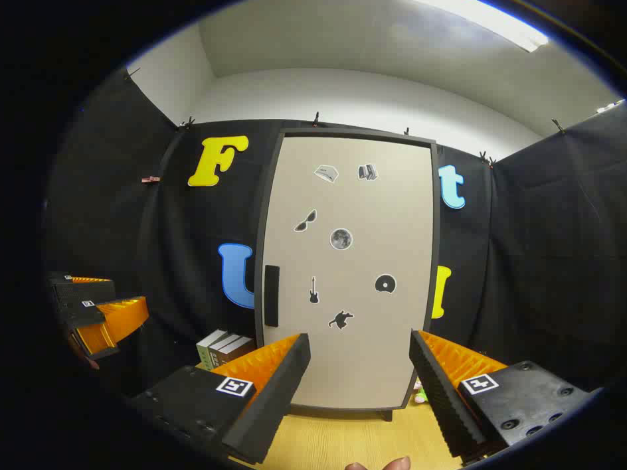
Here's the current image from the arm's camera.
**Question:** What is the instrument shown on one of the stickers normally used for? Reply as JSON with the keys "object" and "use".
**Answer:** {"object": "guitar", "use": "playing music"}

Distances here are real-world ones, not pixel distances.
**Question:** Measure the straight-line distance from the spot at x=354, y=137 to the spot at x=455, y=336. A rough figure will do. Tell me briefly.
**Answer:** Approximately 47 inches.

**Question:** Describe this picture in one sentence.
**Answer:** A fisheye view shows a gripper with orange fingers facing a beige door covered in black-and-white stickers, with colourful letters on the black cloth around it.

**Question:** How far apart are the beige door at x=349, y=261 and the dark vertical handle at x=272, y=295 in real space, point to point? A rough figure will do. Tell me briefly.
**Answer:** Roughly 7 inches.

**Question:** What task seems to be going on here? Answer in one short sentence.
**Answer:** The gripper seems to be approaching a cabinet-like door, possibly to open it.

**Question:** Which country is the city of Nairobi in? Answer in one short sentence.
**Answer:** Nairobi is in Kenya.

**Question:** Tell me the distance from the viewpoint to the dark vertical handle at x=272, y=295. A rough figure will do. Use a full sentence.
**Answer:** The camera is 16 inches from the dark vertical handle at x=272, y=295.

